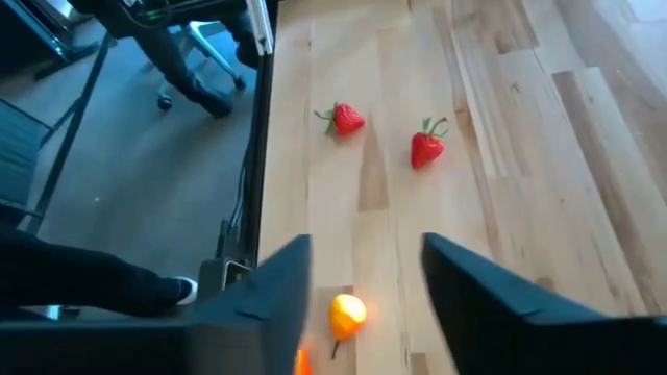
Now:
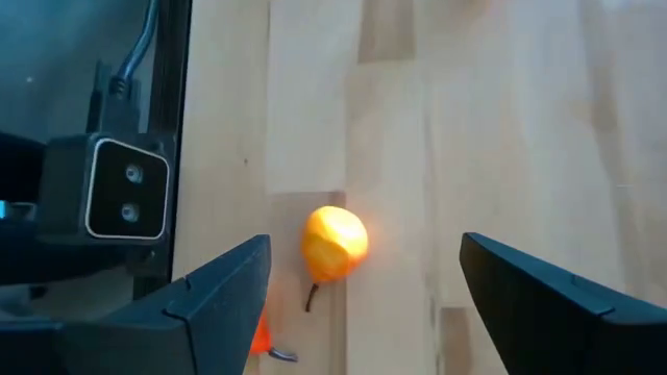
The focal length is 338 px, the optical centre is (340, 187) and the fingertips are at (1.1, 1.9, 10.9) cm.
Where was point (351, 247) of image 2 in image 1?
[357, 317]
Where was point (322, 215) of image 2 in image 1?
[340, 299]
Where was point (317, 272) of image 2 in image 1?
[338, 333]
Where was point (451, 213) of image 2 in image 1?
[413, 295]
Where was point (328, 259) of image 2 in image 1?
[344, 325]
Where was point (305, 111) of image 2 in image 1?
[329, 240]
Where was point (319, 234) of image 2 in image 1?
[338, 311]
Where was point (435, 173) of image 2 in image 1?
[402, 272]
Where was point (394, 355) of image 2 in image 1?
out of view
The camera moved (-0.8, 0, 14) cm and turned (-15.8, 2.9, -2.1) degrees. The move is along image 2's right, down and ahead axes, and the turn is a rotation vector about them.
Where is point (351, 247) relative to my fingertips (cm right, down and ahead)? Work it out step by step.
Match in image 1: (357, 317)
Lens distortion: small
Without the rotation = (357, 317) rotated by (15.8, -2.9, 2.1) degrees = (336, 218)
Shift in y = 218 - 247 = -29 px
Pixels from centre = 218 - 187 = 31 px
Depth = (focal length · move down - pixels from centre · move ahead) / shift = (338 · 0 - 31 · 14) / (-29) = (0 - 434) / (-29) = -434 / (-29) = 15.0 cm
Right of the camera = (x - centre x) · depth / focal length = (351 - 340) · 15.0 / 338 = 0.5 cm
Down from the camera = (y - centre y) · depth / focal length = (247 - 187) · 15.0 / 338 = 2.7 cm
Offset = (right, down, depth) - fingertips = (0.5, 2.7, 15.0) - (1.1, 1.9, 10.9) = (-0.6, 0.8, 4.1) cm
If I closed now, would that point be between the fingertips? no
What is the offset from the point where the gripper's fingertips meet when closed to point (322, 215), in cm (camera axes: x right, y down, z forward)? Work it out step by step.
Match in image 1: (340, 299)
Lens distortion: small, but the point shifts too little to triangulate reliably
Estimated depth ≈ 14.7 cm
Right of the camera = (x - centre x) · depth / focal length = (322 - 340) · 14.7 / 338 = -0.8 cm
Down from the camera = (y - centre y) · depth / focal length = (215 - 187) · 14.7 / 338 = 1.2 cm
Offset = (right, down, depth) - fingertips = (-0.8, 1.2, 14.7) - (1.1, 1.9, 10.9) = (-1.9, -0.7, 3.8) cm
If I closed now, would that point be between the fingertips? no
